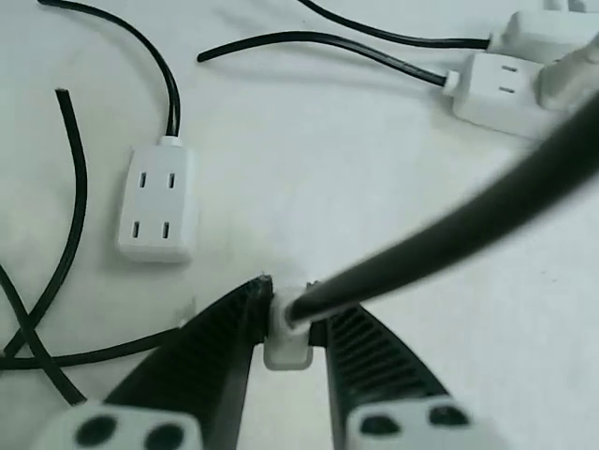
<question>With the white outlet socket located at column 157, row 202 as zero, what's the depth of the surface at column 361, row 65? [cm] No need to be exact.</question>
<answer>It's 4 cm deeper.</answer>
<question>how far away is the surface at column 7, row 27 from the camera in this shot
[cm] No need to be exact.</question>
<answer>About 21 cm.</answer>
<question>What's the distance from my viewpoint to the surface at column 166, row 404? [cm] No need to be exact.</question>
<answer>Approximately 8 cm.</answer>
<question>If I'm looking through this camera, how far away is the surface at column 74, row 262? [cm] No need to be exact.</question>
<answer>I'd say 18 cm.</answer>
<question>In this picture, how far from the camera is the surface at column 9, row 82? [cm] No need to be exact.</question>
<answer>Estimated at 21 cm.</answer>
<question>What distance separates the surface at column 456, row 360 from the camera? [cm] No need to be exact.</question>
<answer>Roughly 18 cm.</answer>
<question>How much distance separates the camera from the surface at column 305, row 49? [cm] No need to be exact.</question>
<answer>22 cm or so.</answer>
